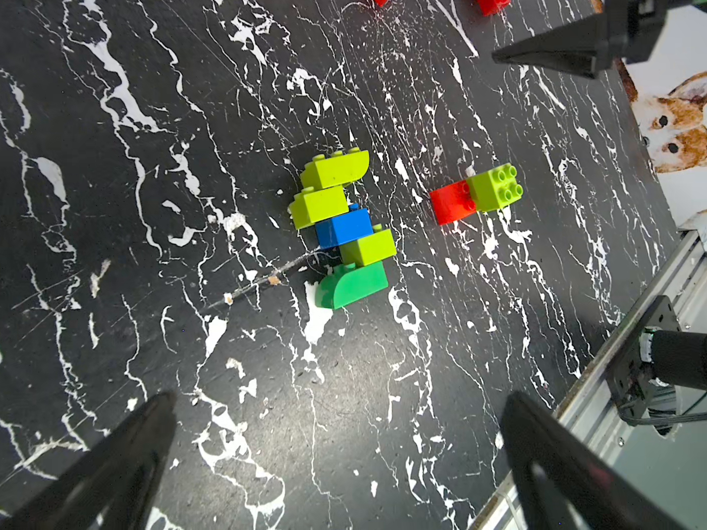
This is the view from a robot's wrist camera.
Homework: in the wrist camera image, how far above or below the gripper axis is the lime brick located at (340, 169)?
Up 0.9 centimeters
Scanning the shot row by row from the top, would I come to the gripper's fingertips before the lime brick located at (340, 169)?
No
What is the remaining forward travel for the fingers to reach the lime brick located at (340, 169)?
About 17.1 centimeters
